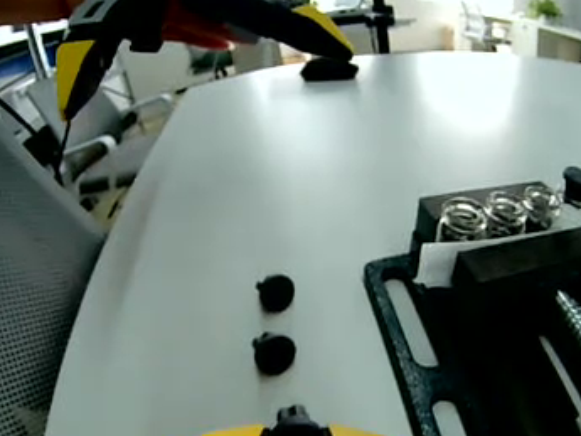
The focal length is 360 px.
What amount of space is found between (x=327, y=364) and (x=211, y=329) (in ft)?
0.203

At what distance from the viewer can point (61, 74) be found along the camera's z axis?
5.51 inches

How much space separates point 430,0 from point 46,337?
16.528 ft

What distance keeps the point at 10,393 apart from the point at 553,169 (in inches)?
16.99

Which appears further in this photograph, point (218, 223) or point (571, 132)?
point (571, 132)

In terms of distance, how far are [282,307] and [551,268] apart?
126mm

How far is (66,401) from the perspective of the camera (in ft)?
0.453

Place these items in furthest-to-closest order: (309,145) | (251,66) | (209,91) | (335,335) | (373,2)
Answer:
(251,66), (373,2), (209,91), (309,145), (335,335)

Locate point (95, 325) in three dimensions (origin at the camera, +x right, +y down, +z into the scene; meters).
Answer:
(-0.116, 0.061, 0.181)

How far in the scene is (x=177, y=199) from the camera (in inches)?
11.32

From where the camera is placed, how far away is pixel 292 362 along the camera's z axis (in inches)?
5.73

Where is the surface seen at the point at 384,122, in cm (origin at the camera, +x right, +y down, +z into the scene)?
(10.0, -10.4, 36.4)

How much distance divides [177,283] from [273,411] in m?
0.102

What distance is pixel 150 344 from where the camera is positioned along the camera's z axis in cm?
16.5

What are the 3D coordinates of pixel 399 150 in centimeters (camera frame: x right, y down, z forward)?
(9.6, -6.1, 30.2)

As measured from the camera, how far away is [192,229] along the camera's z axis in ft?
0.805

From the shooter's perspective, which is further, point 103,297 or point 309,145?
point 309,145

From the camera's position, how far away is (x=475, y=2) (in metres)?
3.370

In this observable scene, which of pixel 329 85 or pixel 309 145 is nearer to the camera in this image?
pixel 309 145

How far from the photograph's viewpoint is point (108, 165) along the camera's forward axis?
133.7 cm

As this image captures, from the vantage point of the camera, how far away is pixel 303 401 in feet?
0.426

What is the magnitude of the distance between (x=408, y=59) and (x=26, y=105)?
174.7cm

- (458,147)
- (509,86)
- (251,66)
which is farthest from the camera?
(251,66)
